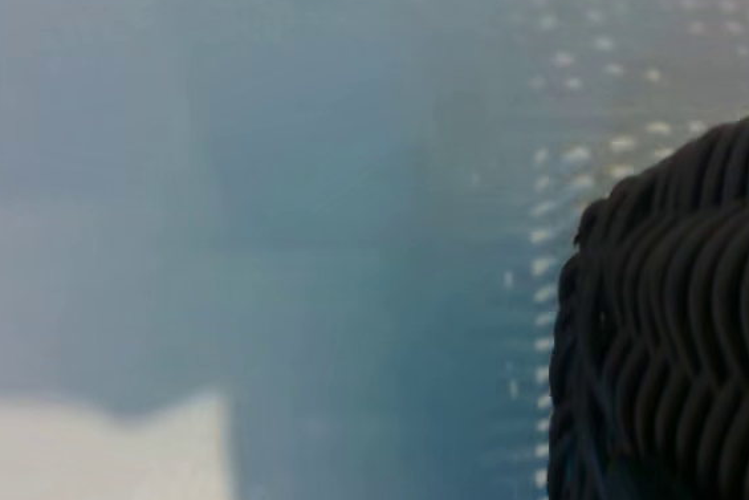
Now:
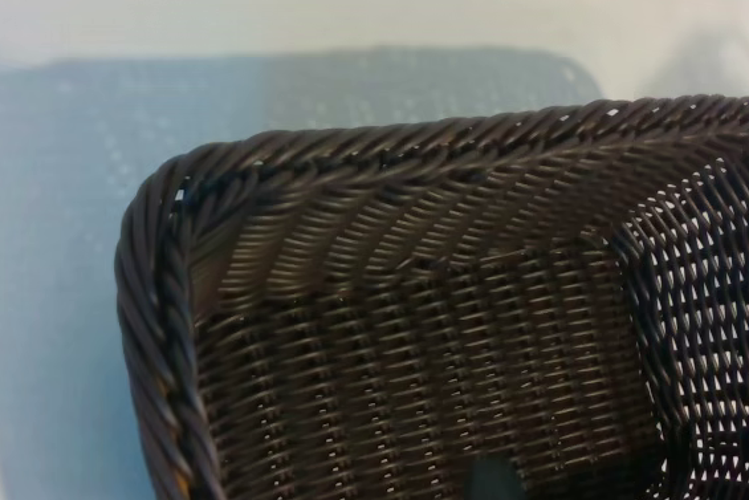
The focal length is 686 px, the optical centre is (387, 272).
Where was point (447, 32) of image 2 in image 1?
out of view
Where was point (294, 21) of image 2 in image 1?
out of view
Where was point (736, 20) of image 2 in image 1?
out of view
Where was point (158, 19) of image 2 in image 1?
out of view
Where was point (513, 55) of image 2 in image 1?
out of view
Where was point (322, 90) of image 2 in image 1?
out of view
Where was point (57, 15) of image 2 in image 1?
out of view
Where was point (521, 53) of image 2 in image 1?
out of view
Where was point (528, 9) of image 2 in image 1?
out of view
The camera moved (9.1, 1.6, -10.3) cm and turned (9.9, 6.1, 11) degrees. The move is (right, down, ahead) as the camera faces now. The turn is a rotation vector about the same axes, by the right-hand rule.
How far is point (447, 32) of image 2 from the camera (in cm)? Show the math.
Match in image 1: out of view, so can't triangulate
Depth ~ 25.2 cm
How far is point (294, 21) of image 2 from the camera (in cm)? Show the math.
Match in image 1: out of view, so can't triangulate
Depth ~ 22.7 cm
